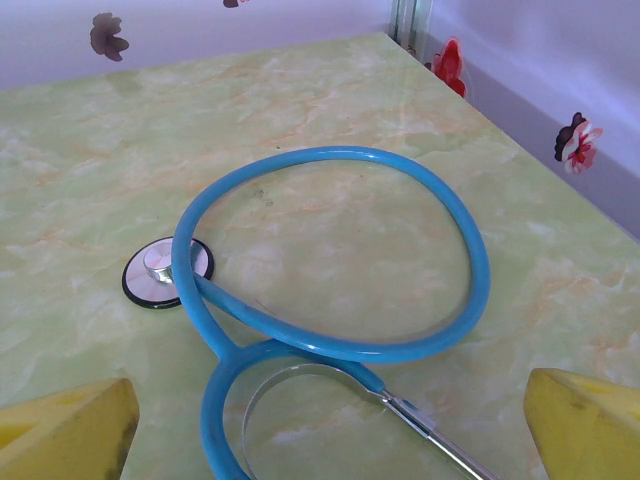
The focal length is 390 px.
Find the depth of the spot at pixel (307, 53). [inches]
15.3 inches
i need the depth for the spot at pixel (375, 97)
[inches]
12.8 inches
Find the distance between the blue stethoscope at (330, 157) and the camera. [inches]
10.4 inches
What's the range from the camera to the spot at pixel (266, 362), in inches?
6.6 inches
Am I right that the spot at pixel (169, 250) is closer to the camera than the spot at pixel (326, 423), or not? Reply YES or NO.
NO
Who's closer to the camera, the spot at pixel (578, 270) or the spot at pixel (555, 120)?
The spot at pixel (578, 270)
how far is it the spot at pixel (169, 250) to the blue stethoscope at (330, 157)
[inches]
4.8 inches
